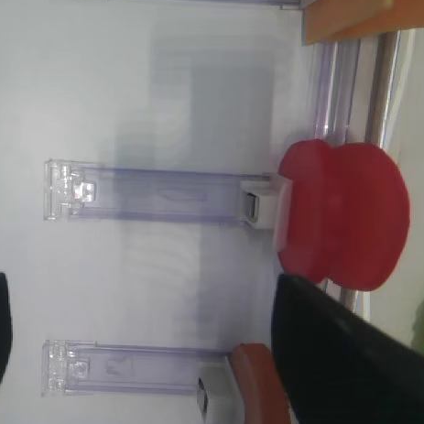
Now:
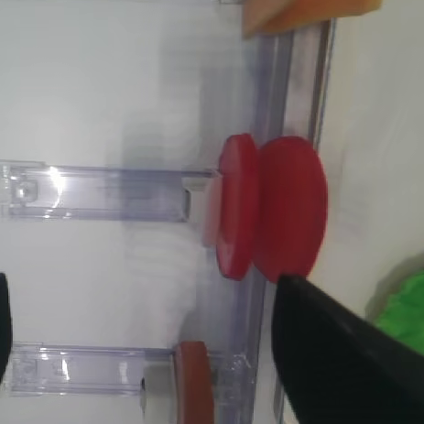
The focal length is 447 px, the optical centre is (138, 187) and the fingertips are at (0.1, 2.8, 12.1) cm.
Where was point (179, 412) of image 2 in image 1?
[248, 413]
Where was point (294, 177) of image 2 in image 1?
[373, 183]
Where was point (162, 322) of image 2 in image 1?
[216, 324]
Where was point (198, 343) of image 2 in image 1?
[259, 346]
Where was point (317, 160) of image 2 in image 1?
[396, 168]
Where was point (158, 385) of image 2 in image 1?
[218, 385]
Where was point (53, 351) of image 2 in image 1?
[108, 350]
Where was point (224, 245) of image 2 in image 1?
[292, 250]
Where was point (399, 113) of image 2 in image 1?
out of view
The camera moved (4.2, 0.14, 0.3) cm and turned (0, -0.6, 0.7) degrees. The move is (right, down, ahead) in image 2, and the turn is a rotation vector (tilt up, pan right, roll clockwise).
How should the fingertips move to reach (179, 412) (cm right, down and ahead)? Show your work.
Match in image 1: (248, 413)
Lens distortion: small
Corrected for the turn = (248, 413) rotated by (0, 0.6, -0.7) degrees = (256, 412)
Shift in x = 256 - 179 = 77 px
Pixels from centre = 256 - 138 = 118 px
Depth = (focal length * move right - pixels from centre * move ahead) / shift = (447 * 4.2 - 118 * 0.3) / 77 = (1877.4 - 35.4) / 77 = 1842 / 77 = 23.9 cm
Right of the camera = (x - centre x) * depth / focal length = (179 - 138) * 23.9 / 447 = 2.2 cm
Down from the camera = (y - centre y) * depth / focal length = (412 - 187) * 23.9 / 447 = 12.0 cm
Offset = (right, down, depth) - fingertips = (2.2, 12.0, 23.9) - (0.1, 2.8, 12.1) = (2.1, 9.2, 11.8) cm
Between the fingers? no
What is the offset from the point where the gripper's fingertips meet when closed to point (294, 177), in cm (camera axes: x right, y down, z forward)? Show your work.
Match in image 1: (373, 183)
Lens distortion: small
Corrected for the turn = (373, 183) rotated by (0, 0.6, -0.7) degrees = (379, 180)
Shift in x = 379 - 294 = 85 px
Pixels from centre = 379 - 138 = 241 px
Depth = (focal length * move right - pixels from centre * move ahead) / shift = (447 * 4.2 - 241 * 0.3) / 85 = (1877.4 - 72.3) / 85 = 1805.1 / 85 = 21.2 cm
Right of the camera = (x - centre x) * depth / focal length = (294 - 138) * 21.2 / 447 = 7.4 cm
Down from the camera = (y - centre y) * depth / focal length = (177 - 187) * 21.2 / 447 = -0.5 cm
Offset = (right, down, depth) - fingertips = (7.4, -0.5, 21.2) - (0.1, 2.8, 12.1) = (7.3, -3.3, 9.1) cm
Between the fingers? no
